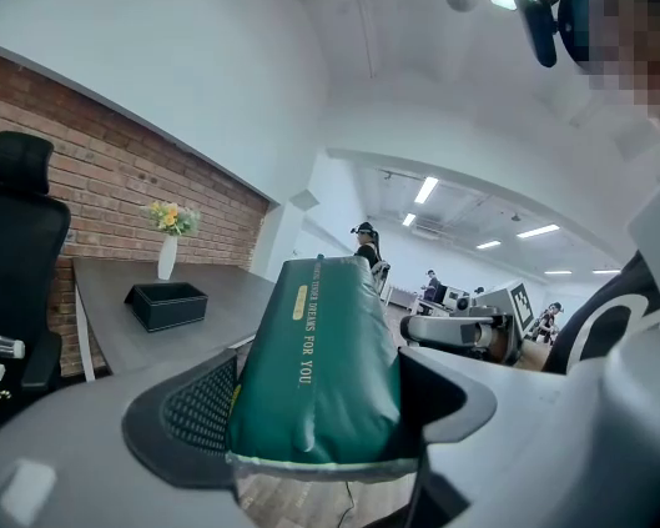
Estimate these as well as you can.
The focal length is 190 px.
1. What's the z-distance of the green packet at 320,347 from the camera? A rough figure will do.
4 inches
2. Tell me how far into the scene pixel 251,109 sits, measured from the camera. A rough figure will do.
35 inches
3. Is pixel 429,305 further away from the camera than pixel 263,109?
Yes
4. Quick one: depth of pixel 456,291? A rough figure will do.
128 inches
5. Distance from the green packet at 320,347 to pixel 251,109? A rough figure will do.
53 inches
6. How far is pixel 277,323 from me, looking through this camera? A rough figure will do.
4 inches
